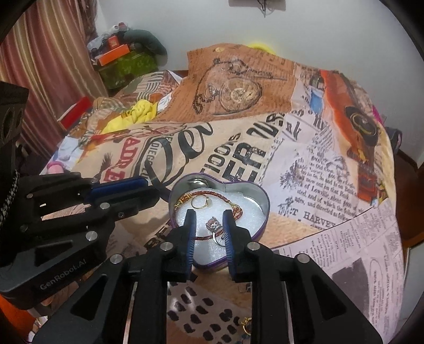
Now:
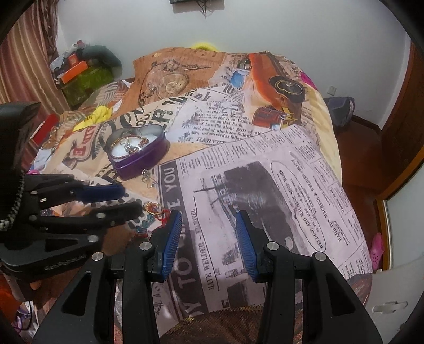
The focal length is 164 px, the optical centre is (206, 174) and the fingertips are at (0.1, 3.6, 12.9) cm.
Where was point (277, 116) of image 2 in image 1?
[374, 185]
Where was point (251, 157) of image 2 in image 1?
[356, 252]
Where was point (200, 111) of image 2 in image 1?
[301, 161]
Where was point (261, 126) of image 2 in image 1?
[363, 200]
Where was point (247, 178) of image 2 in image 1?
[350, 282]
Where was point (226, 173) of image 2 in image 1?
[334, 276]
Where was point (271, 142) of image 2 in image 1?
[371, 227]
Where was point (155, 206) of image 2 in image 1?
[250, 321]
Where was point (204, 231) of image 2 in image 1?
out of view
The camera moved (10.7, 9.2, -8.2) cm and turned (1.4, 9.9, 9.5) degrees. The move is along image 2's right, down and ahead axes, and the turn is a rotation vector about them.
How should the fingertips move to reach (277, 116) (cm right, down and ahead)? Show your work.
In image 1: (374, 185)
Lens distortion: large, but it mostly cancels out here
Corrected for the turn = (374, 185) rotated by (-1.4, -9.9, -9.5) degrees = (324, 165)
Parallax in y = 165 − 116 = 49 px
Pixels from centre = 165 − 174 = -9 px
Depth = (focal length × move down − pixels from centre × move ahead) / parallax = (164 × 9.2 − (-9) × (-8.2)) / 49 = (1508.8 − 73.8) / 49 = 1435 / 49 = 29.3 cm
Right of the camera ≈ 14.2 cm
Down from the camera ≈ -11.7 cm
Offset = (right, down, depth) − fingertips = (14.2, -11.7, 29.3) − (0.1, 3.6, 12.9) = (14.1, -15.3, 16.4) cm
Between the fingers? no
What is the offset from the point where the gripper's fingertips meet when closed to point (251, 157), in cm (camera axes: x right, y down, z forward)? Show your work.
In image 1: (356, 252)
Lens distortion: too large to triangulate
Depth ≈ 22.7 cm
Right of the camera ≈ 6.4 cm
Down from the camera ≈ -2.4 cm
Offset = (right, down, depth) − fingertips = (6.4, -2.4, 22.7) − (0.1, 3.6, 12.9) = (6.3, -6.0, 9.8) cm
Between the fingers? no
